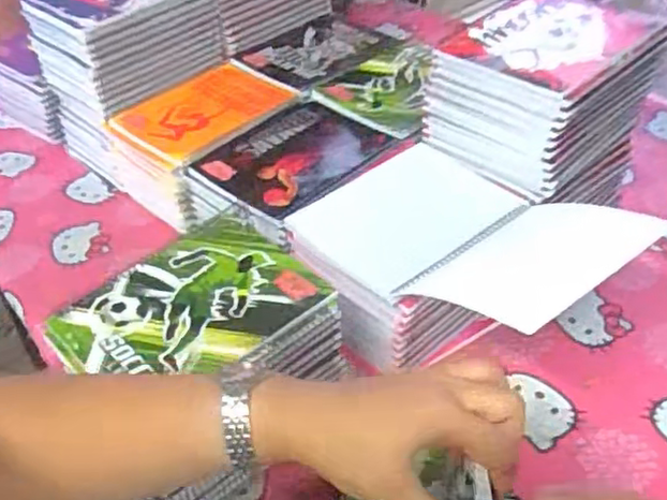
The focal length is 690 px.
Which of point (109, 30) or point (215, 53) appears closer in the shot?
point (109, 30)

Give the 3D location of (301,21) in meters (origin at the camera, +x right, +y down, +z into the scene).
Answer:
(-0.049, -0.329, 1.028)

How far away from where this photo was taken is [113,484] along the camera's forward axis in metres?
0.378

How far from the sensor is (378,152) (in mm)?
784

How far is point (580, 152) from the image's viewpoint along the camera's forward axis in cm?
72.0

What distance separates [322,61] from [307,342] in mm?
511

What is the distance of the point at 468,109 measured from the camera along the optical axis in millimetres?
735

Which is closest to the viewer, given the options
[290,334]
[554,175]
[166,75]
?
[290,334]

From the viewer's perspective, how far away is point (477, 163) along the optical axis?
0.752 m

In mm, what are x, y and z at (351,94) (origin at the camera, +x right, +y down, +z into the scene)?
(20, -193, 888)

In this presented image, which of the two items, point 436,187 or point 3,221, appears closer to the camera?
point 436,187

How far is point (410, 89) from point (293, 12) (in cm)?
24.4

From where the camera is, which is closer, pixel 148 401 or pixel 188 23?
pixel 148 401

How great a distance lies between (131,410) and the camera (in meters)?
0.380

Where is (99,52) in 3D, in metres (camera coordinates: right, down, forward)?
(-0.282, -0.236, 0.826)

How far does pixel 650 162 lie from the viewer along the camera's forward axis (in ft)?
3.132

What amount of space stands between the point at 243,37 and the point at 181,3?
12.4 cm

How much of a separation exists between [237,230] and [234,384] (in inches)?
10.87

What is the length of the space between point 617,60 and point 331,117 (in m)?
0.314

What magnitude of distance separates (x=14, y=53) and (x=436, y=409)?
91.8 cm

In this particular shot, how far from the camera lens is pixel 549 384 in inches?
26.67

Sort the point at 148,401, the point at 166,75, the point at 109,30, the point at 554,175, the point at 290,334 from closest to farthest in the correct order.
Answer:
the point at 148,401
the point at 290,334
the point at 554,175
the point at 109,30
the point at 166,75

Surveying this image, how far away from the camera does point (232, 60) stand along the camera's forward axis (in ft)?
3.178
